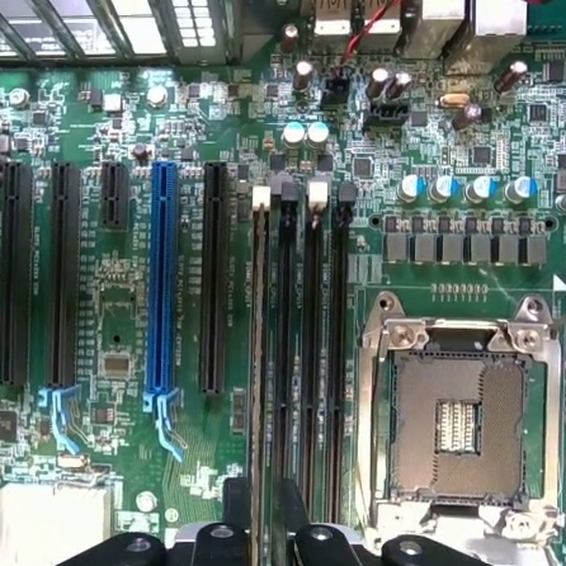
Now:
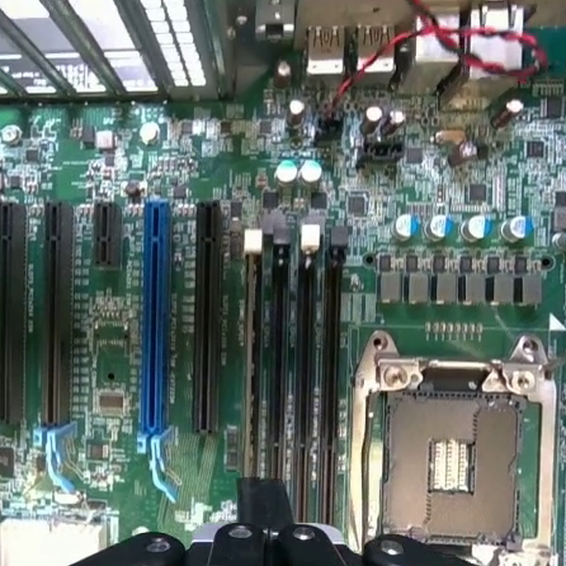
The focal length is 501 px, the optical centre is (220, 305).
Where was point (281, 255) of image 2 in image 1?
[288, 214]
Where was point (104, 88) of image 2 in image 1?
[113, 51]
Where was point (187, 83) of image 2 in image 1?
[196, 44]
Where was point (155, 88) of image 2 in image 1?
[164, 50]
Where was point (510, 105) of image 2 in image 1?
[514, 67]
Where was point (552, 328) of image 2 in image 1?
[556, 288]
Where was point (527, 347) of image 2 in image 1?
[531, 307]
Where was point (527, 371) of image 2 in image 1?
[532, 330]
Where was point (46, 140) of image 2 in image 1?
[54, 103]
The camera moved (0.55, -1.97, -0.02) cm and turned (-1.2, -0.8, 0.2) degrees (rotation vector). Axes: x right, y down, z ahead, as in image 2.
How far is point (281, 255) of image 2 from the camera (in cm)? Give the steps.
Same point in image 1: (288, 214)
Lens distortion: small
With the camera's turn undone = (288, 214) rotated by (1.2, 0.8, -0.2) degrees = (295, 203)
Parallax in y = 203 - 255 = -52 px
Pixels from centre = 203 - 305 = -102 px
Depth = (focal length * move down - pixels from centre * move ahead) / parallax = (501 * (-1.97) - (-102) * (-0.02)) / (-52) = (-986.97 - 2.04) / (-52) = -989.01 / (-52) = 19.0 cm
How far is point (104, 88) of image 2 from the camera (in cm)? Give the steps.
Same point in image 1: (113, 51)
Lens distortion: small
With the camera's turn undone = (113, 51) rotated by (1.2, 0.8, -0.2) degrees = (118, 39)
Parallax in y = 39 - 88 = -49 px
Pixels from centre = 39 - 305 = -266 px
Depth = (focal length * move down - pixels from centre * move ahead) / parallax = (501 * (-1.97) - (-266) * (-0.02)) / (-49) = (-986.97 - 5.32) / (-49) = -992.29 / (-49) = 20.3 cm
